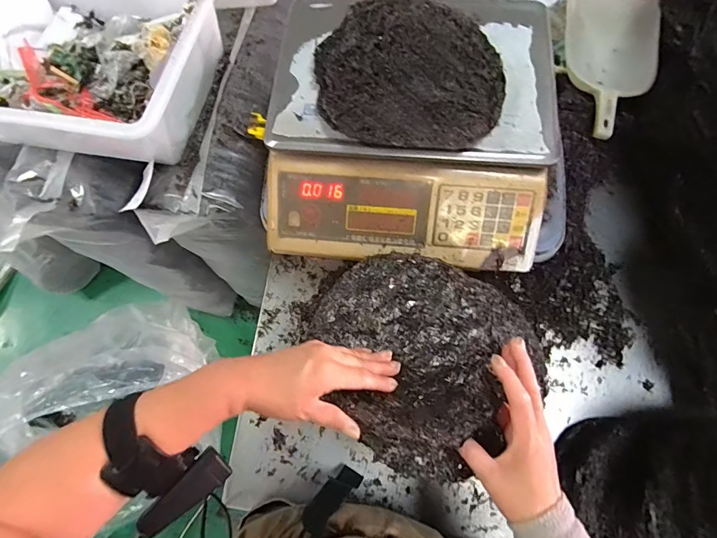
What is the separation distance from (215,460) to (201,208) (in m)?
0.326

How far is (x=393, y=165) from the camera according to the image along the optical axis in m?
0.434

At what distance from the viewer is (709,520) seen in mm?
396

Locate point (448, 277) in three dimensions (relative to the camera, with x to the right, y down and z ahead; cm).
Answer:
(9.5, 0.9, 40.5)

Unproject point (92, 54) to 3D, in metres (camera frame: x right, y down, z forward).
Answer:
(-0.382, -0.308, 0.539)

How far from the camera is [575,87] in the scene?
70.6 centimetres

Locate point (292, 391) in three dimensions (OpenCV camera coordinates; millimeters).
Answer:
(-52, 96, 306)

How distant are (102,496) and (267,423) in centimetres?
33.3

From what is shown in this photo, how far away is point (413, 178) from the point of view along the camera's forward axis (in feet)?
1.436

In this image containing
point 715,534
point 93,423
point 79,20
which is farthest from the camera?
point 79,20

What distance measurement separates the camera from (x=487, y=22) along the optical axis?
454 mm

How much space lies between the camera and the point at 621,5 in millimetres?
721

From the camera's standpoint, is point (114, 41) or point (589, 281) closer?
point (114, 41)

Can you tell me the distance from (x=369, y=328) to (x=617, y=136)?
26.32 inches

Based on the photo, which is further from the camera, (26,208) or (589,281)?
(589,281)

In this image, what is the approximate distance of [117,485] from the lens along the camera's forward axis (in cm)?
27.3

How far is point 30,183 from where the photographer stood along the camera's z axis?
54.4 cm

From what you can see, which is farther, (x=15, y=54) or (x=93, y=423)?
(x=15, y=54)

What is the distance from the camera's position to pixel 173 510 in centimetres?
30.2

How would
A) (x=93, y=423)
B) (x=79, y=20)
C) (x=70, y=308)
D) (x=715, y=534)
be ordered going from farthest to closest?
(x=70, y=308) > (x=79, y=20) > (x=715, y=534) > (x=93, y=423)

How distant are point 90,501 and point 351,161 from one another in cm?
37.3

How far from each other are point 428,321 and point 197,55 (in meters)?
0.453

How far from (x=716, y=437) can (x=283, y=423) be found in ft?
1.740
